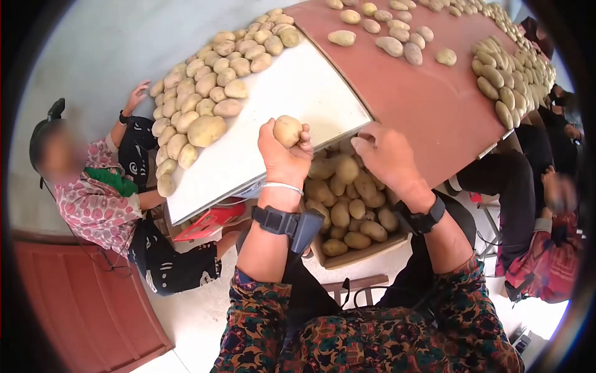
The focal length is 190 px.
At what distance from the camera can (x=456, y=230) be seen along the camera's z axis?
0.674 feet

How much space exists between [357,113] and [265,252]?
334mm

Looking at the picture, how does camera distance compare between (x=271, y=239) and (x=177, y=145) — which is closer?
(x=271, y=239)

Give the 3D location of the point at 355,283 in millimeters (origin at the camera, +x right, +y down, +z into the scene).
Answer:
(229, 377, 674)

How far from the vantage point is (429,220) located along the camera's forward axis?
0.710 ft

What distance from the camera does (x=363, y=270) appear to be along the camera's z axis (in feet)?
2.287

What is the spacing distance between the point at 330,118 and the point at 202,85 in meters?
0.384

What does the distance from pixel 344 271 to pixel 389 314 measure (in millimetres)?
489

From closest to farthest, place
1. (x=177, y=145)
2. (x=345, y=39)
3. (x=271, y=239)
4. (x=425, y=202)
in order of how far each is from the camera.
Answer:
(x=425, y=202) < (x=271, y=239) < (x=345, y=39) < (x=177, y=145)

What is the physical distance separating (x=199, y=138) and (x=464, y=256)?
0.584 m

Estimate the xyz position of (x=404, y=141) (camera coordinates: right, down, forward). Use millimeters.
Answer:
(157, -71, 246)

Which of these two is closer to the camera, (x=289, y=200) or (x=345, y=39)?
(x=289, y=200)

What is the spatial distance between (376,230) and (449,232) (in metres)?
0.309

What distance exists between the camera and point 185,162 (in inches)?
16.84

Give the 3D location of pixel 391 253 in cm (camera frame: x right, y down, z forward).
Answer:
(38.4, 26.8, 68.7)

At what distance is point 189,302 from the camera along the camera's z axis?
82.4 centimetres

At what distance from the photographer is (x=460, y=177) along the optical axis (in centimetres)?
50.1

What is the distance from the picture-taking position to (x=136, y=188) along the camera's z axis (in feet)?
2.015

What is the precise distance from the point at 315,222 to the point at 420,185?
0.160 meters

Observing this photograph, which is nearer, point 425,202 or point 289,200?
point 425,202

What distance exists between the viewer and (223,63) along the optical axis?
0.437m

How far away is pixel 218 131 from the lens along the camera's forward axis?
41.8 centimetres

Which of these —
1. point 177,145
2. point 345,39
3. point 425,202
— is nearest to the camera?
point 425,202
